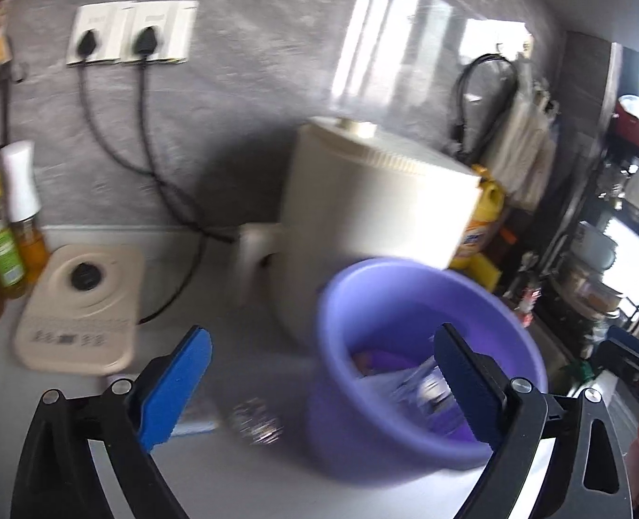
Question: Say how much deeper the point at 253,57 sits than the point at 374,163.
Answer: About 8.4 cm.

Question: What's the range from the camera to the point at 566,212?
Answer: About 52.2 cm.

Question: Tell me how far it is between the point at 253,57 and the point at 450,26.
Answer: About 35.4 cm.

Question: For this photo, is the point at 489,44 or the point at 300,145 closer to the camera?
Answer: The point at 300,145.

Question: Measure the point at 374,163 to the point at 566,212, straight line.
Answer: About 64.9 cm.

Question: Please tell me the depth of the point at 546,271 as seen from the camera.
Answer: About 57.3 cm.

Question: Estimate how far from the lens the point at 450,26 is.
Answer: About 34.8 cm.

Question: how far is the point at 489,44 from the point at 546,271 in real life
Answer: About 55.5 cm.

